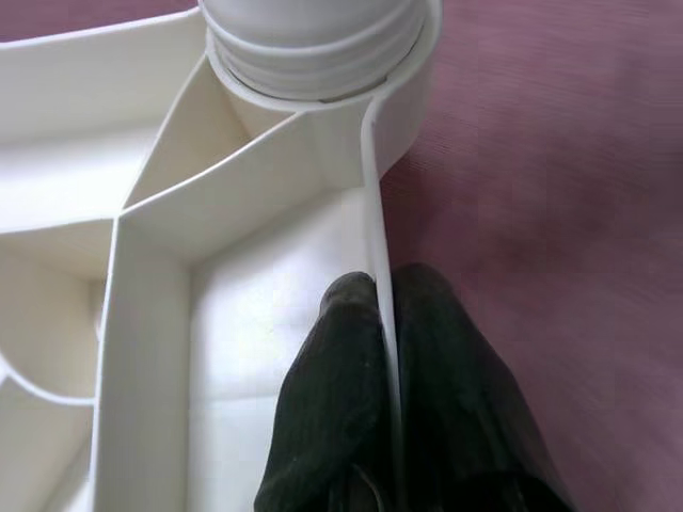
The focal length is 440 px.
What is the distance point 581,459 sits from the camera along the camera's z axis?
0.120 metres

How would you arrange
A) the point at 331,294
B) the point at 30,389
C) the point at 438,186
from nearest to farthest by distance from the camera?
1. the point at 331,294
2. the point at 30,389
3. the point at 438,186

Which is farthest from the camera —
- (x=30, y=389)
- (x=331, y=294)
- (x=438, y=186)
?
(x=438, y=186)

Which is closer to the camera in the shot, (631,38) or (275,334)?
(275,334)

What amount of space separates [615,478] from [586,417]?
0.053ft

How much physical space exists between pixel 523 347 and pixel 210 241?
10.4 cm

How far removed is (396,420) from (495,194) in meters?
0.111

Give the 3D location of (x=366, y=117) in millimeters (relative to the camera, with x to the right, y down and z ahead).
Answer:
(4, -29, 96)

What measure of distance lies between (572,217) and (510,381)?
10.6 cm

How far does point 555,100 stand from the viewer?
0.167 meters

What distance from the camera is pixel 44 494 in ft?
0.446

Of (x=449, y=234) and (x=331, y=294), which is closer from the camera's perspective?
(x=331, y=294)

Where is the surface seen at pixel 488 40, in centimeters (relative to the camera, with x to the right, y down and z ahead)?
(6.0, -8.9, 18.3)

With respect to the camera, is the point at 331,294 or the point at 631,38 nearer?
the point at 331,294

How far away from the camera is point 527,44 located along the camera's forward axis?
0.180 metres

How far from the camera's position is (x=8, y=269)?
0.136 meters

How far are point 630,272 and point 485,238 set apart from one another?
0.046 metres

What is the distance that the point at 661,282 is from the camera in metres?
0.135

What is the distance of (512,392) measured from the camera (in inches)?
2.32

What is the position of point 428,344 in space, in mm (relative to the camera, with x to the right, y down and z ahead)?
(12, 13, 63)

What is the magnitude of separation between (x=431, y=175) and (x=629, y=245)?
0.069 m

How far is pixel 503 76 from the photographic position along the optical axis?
175mm

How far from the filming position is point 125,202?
124 mm
